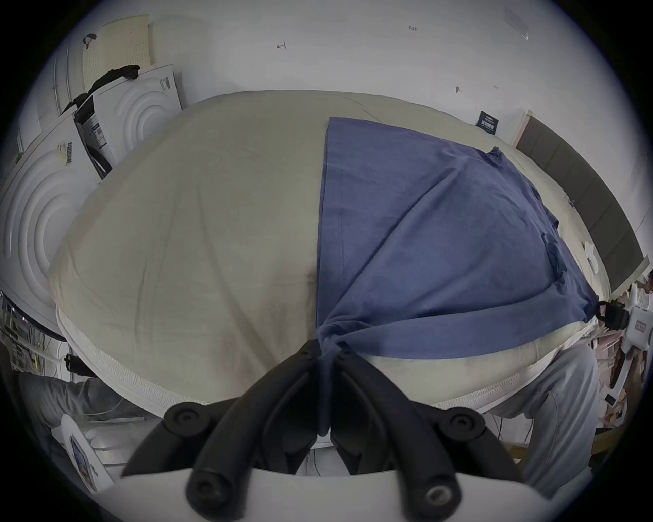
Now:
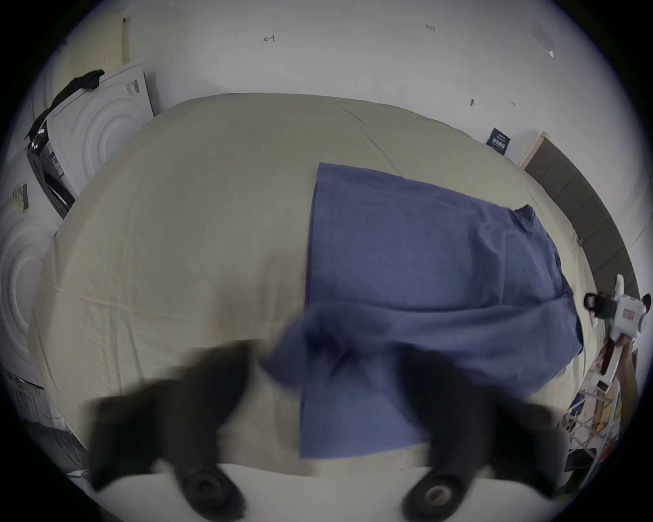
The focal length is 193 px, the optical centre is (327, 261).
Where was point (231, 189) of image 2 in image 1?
[274, 129]
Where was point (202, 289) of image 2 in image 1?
[261, 160]
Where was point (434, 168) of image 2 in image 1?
[412, 126]
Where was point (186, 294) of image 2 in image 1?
[249, 163]
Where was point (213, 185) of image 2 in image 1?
[260, 129]
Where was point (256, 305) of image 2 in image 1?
[296, 162]
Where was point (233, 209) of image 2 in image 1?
[277, 135]
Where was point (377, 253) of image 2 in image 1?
[367, 149]
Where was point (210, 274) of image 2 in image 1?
[266, 155]
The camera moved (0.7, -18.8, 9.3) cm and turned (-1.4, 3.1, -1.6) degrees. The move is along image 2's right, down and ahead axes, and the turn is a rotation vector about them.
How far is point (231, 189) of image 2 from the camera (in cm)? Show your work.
Match in image 1: (274, 129)
Lens distortion: too large to triangulate
Estimated depth ≈ 22.1 cm
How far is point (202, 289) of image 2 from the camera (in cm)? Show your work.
Match in image 1: (261, 160)
Lens distortion: too large to triangulate
Estimated depth ≈ 15.4 cm
